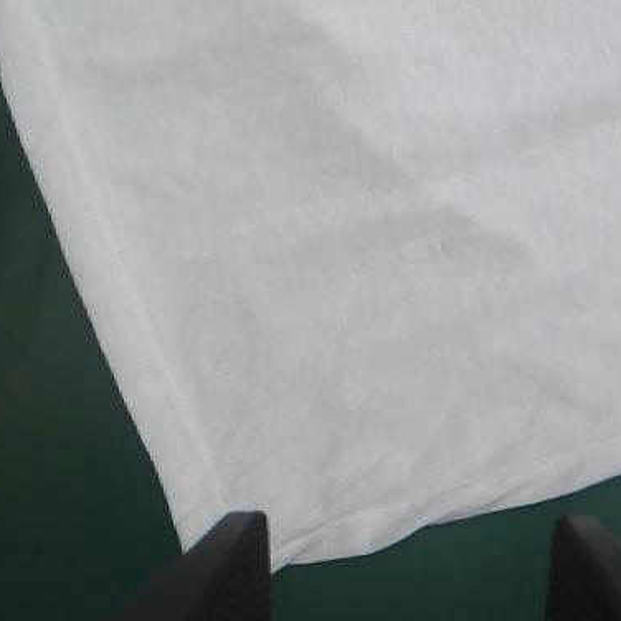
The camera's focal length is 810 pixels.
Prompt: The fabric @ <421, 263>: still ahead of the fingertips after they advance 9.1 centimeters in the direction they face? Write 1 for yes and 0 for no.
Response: 1

